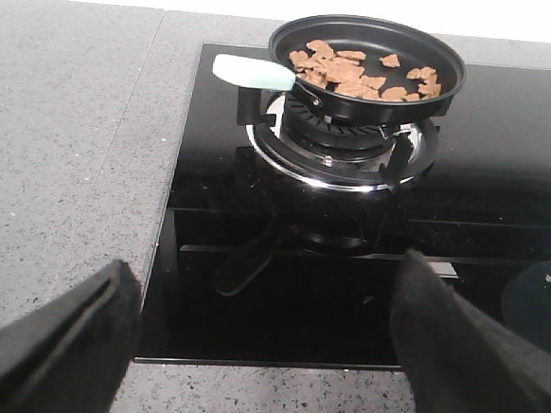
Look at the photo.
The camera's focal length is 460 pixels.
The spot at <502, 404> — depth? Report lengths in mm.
Around 74 mm.

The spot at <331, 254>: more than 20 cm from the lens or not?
yes

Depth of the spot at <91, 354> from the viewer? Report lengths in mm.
Roughly 86 mm.

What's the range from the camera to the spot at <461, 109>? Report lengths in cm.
Somewhere near 50.9 cm.

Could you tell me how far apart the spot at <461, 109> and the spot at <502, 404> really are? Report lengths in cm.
Close to 48.7 cm.

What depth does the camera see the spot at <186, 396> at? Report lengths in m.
Looks like 0.261 m.

